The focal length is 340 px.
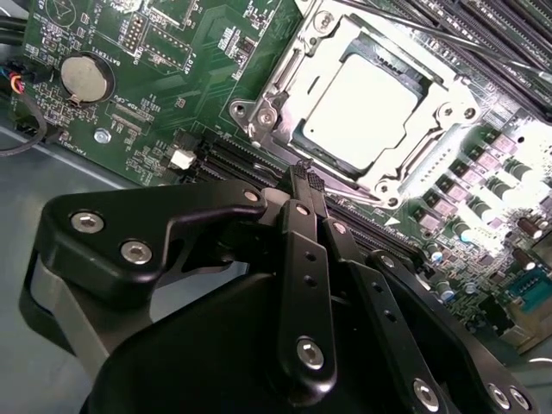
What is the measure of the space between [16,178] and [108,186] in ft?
0.133

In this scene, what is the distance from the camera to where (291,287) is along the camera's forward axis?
0.079 metres

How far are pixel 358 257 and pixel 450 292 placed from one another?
12.6 cm

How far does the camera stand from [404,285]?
110 mm

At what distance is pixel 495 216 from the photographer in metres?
0.179

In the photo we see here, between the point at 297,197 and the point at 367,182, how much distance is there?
55mm

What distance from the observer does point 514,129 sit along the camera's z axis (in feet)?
0.541

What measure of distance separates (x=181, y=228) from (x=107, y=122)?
0.106 m

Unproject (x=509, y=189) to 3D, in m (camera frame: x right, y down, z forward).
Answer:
(0.119, -0.008, 0.171)

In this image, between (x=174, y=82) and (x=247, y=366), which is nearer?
(x=247, y=366)

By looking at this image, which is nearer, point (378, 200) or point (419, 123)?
point (419, 123)

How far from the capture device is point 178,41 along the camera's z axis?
14.8cm

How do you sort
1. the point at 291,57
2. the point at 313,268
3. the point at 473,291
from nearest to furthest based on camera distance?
1. the point at 313,268
2. the point at 291,57
3. the point at 473,291

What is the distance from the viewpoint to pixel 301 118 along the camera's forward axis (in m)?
0.158

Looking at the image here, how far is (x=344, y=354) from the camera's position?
7.8 cm

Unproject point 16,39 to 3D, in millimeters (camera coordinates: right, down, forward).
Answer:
(-120, -77, 157)

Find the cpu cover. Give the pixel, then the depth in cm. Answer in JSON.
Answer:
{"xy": [435, 116], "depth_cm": 15.6}

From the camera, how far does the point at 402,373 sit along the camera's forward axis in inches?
2.68
